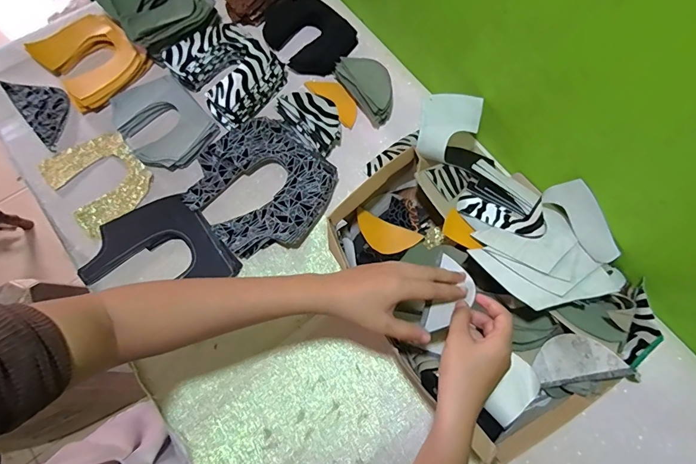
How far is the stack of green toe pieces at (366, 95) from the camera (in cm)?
65.1
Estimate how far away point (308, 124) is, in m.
0.618
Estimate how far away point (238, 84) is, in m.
0.621
